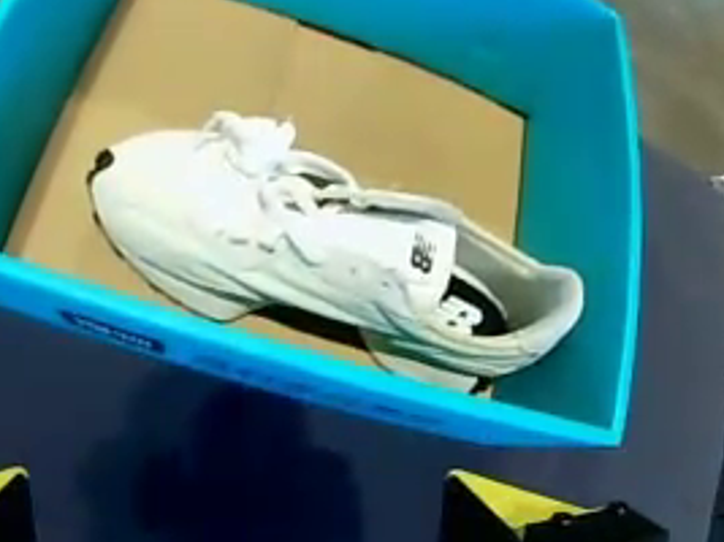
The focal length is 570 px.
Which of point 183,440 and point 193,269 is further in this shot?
point 183,440

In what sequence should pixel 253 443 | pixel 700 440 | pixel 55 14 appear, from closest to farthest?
1. pixel 55 14
2. pixel 253 443
3. pixel 700 440

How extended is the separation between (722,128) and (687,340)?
6.383 ft

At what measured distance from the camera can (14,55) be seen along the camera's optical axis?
0.812 feet

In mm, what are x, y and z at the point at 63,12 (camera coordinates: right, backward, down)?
(-176, -290, -163)

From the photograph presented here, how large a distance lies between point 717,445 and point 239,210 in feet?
1.706

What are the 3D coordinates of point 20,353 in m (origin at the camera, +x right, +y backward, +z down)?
(-0.211, -0.308, 0.053)

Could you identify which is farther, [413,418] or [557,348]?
[557,348]

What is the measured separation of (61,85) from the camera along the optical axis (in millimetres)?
332

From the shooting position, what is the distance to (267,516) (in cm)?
33.6

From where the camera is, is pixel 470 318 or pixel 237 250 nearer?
pixel 237 250

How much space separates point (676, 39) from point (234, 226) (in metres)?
2.386

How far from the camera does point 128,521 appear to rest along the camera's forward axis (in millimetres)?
307

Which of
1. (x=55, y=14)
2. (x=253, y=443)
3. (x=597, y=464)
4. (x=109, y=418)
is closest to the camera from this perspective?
(x=55, y=14)

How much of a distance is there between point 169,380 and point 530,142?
0.340 metres

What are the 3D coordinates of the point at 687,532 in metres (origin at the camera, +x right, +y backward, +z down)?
(0.332, -0.450, 0.245)

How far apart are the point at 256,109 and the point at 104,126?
0.110 meters

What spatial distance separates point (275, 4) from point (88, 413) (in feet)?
1.093

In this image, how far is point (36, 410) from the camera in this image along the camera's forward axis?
0.304 meters

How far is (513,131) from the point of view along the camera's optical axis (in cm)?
47.2

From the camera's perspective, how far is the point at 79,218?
0.338 metres

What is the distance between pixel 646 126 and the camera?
1.731m

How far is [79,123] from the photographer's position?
352 mm
